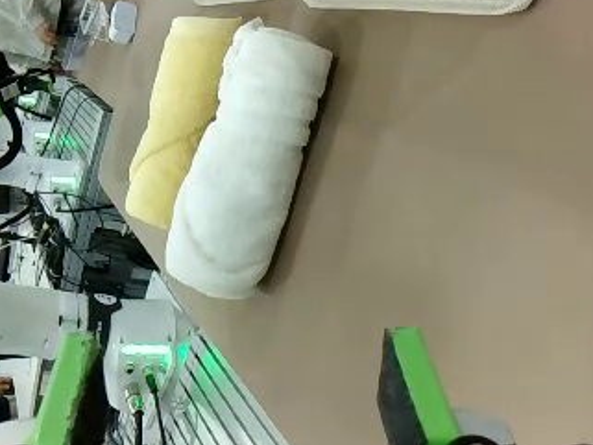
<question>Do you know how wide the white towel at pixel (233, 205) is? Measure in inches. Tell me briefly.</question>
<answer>About 3.1 inches.</answer>
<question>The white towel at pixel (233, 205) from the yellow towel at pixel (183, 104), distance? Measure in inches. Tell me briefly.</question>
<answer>I get 7.5 inches.</answer>
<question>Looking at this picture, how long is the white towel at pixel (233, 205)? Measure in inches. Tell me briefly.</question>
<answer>Around 8.0 inches long.</answer>
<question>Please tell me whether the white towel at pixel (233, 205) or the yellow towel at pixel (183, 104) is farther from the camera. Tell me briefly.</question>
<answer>The yellow towel is more distant.</answer>
